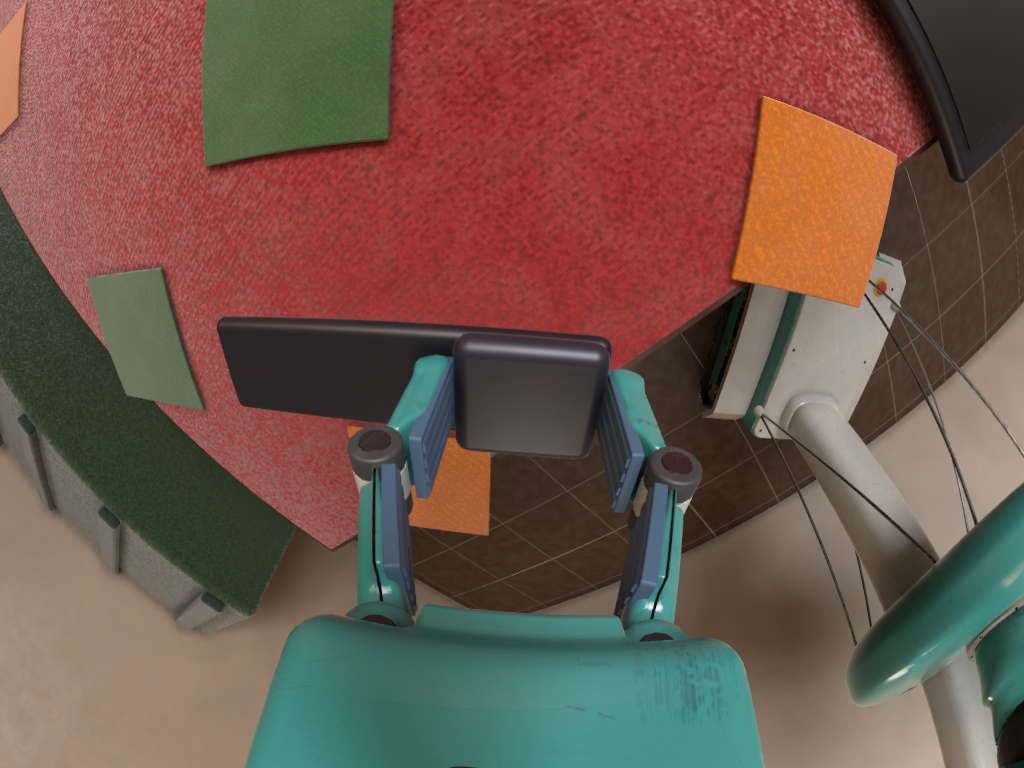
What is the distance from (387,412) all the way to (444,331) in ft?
0.140

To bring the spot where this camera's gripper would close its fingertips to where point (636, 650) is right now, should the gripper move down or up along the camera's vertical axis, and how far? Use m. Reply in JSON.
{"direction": "down", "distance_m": 0.028}

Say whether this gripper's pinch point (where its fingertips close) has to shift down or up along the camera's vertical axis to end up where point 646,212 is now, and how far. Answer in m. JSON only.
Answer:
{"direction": "up", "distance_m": 0.116}

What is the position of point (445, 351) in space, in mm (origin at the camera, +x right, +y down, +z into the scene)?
(-23, -11, 140)

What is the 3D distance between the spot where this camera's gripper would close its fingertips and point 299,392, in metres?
0.094

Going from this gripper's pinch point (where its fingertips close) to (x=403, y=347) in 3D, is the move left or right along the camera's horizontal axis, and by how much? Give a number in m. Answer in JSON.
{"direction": "left", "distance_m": 0.043}

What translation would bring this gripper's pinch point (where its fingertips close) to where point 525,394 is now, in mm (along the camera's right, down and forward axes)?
(-1, -6, 0)

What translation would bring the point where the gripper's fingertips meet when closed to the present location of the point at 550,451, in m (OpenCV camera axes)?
(0.009, 0.015, 0.012)

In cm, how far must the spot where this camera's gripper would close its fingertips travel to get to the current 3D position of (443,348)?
3.6

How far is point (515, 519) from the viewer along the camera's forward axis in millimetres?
1481

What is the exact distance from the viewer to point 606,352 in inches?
5.13

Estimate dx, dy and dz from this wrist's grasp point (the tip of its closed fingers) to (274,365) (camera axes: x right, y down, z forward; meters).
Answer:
(-0.101, -0.017, 0.012)

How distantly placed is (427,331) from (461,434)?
0.127 ft

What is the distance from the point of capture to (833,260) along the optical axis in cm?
22.5

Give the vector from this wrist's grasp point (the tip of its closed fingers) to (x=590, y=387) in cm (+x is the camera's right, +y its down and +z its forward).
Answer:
(2.0, -0.9, -0.3)

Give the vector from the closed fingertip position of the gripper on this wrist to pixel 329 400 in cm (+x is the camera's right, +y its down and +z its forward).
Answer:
(-7.8, -0.3, 1.9)

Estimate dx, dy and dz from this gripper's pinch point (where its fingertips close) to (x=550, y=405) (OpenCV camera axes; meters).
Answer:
(0.008, -0.002, 0.001)

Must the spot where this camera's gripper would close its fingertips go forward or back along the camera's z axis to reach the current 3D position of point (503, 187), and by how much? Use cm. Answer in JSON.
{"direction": "forward", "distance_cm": 9.6}

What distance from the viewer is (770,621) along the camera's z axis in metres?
1.066

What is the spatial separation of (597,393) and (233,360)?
14.7 cm
